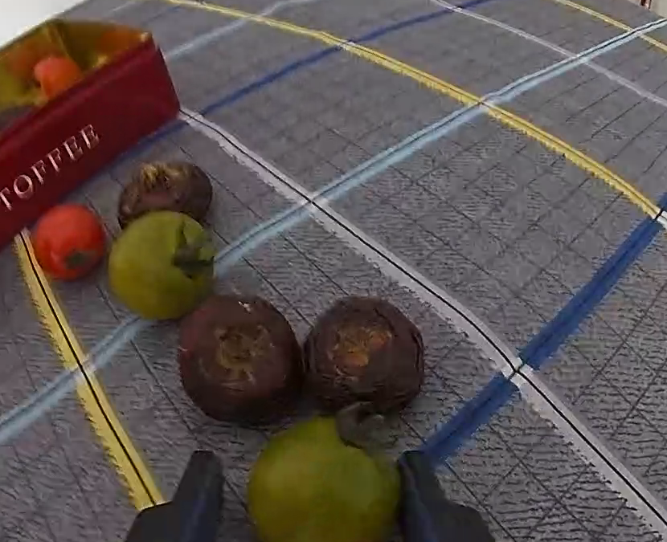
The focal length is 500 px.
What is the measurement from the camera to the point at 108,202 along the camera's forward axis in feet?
0.70

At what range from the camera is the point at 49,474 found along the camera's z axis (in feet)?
0.43

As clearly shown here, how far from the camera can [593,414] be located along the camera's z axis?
129mm

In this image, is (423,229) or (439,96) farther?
(439,96)

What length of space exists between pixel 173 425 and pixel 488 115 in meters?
0.20

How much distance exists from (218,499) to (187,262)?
0.07 metres

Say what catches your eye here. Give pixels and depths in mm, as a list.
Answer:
- red fruit (70, 242): 169 mm
- green fruit (321, 493): 94 mm
- red toffee tin (4, 220): 200 mm

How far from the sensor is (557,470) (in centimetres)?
12.0

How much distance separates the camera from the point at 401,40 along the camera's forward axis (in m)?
0.29

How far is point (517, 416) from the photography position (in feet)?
0.43

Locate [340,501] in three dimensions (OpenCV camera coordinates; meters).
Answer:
(0.002, 0.047, 0.094)

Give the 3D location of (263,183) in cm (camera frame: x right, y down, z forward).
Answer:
(-2.9, -3.8, 20.7)

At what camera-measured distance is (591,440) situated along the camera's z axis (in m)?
0.12

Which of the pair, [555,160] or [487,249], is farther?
[555,160]

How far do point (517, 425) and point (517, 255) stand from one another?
6.5 cm

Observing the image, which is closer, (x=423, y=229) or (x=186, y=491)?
(x=186, y=491)

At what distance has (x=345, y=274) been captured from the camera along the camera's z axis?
172 millimetres

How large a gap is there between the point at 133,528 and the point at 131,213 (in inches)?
5.15
